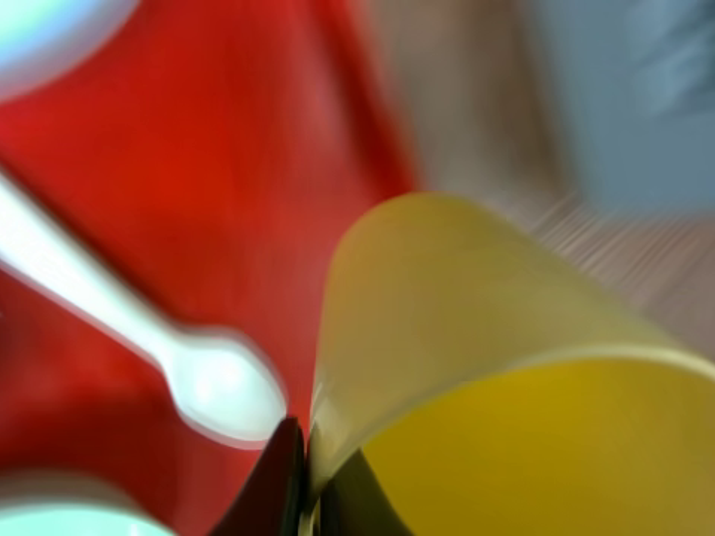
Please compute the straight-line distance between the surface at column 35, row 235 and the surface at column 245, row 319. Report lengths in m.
0.084 m
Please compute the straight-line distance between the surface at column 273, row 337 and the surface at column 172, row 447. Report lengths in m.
0.060 m
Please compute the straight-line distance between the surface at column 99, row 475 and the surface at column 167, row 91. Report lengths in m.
0.144 m
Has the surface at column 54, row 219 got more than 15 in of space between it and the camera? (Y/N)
N
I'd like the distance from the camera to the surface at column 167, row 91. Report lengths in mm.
172 mm
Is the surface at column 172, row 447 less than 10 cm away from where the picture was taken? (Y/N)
N
